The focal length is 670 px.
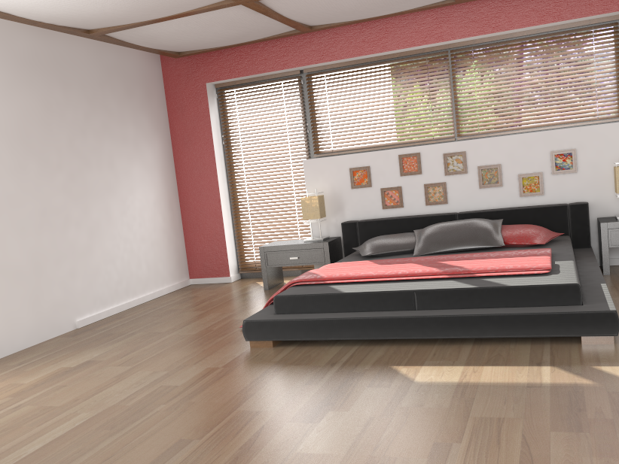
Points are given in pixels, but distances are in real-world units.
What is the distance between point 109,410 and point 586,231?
13.6 feet

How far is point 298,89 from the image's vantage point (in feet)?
22.3

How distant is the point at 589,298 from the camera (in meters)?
3.83

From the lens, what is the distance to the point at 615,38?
5.84 meters

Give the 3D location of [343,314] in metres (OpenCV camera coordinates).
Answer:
(0.21, 0.51, 4.10)

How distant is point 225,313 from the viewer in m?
5.49

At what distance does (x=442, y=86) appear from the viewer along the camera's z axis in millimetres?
6335

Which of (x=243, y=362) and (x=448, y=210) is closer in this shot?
(x=243, y=362)

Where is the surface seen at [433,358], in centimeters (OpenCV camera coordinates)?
(68, 69, 364)

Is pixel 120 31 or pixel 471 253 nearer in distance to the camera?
pixel 471 253

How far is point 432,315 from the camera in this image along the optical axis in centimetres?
384

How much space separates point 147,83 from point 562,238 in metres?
4.24

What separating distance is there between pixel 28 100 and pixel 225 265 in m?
2.69

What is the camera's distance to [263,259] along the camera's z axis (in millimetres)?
6363

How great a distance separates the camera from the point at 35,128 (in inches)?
207

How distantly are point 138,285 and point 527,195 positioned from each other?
3.69m

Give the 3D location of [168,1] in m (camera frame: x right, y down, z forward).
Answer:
(-0.97, -1.58, 4.62)

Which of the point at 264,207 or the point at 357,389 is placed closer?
the point at 357,389

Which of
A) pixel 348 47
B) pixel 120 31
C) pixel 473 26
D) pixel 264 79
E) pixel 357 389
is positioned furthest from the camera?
pixel 264 79

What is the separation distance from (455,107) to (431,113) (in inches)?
9.5

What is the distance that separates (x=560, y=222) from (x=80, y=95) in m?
4.25

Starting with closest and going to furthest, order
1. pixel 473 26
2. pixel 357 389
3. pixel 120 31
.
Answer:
1. pixel 357 389
2. pixel 120 31
3. pixel 473 26

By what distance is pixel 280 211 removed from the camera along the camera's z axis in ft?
23.0
